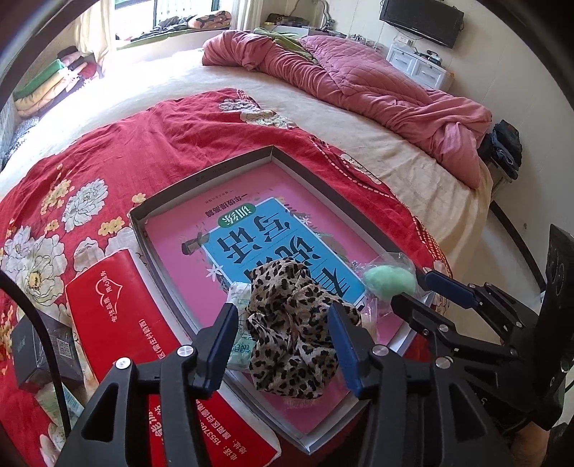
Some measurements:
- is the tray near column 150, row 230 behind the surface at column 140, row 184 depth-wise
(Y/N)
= N.
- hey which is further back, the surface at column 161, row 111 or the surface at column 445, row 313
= surface at column 161, row 111
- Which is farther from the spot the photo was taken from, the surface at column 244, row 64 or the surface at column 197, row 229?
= surface at column 244, row 64
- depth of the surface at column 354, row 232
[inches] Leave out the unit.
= 10.8
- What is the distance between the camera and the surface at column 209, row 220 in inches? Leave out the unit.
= 9.8
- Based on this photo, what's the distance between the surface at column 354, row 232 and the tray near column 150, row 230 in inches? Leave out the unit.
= 9.9
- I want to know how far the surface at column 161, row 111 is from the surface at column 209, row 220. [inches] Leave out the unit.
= 15.0
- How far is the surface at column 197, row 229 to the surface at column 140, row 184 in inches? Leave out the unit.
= 5.7
